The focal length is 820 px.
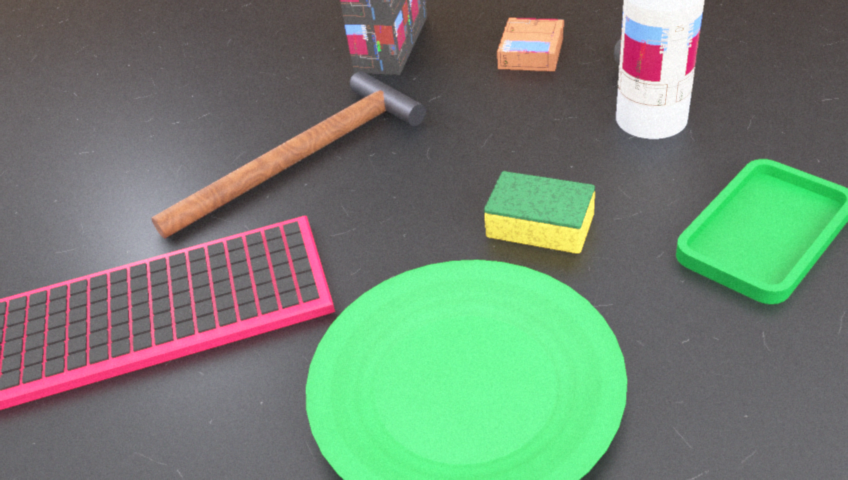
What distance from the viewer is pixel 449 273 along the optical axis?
0.742 metres

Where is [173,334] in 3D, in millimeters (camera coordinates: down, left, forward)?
(84, 223, 727)

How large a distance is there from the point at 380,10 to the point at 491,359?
0.482 m

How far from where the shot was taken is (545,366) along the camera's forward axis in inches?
26.43

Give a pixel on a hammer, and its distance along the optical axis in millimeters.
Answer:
(293, 151), 899 millimeters

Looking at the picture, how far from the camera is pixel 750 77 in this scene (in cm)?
94.5

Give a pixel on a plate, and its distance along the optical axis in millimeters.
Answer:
(467, 378), 671 millimeters

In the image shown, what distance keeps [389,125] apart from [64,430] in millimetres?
474

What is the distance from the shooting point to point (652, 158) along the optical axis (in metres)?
0.857

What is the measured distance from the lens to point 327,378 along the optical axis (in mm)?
671

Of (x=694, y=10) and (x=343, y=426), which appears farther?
(x=694, y=10)

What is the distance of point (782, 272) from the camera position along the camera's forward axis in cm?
72.0

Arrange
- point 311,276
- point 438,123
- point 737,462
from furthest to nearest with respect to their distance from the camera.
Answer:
point 438,123, point 311,276, point 737,462

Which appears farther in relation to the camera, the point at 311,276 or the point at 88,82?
the point at 88,82

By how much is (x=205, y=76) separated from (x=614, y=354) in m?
0.682

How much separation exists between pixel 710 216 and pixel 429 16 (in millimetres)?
532

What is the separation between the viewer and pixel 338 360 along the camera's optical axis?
685mm

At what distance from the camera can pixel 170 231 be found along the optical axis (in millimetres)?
836

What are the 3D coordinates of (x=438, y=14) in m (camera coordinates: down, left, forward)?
(-0.312, -0.020, 1.132)
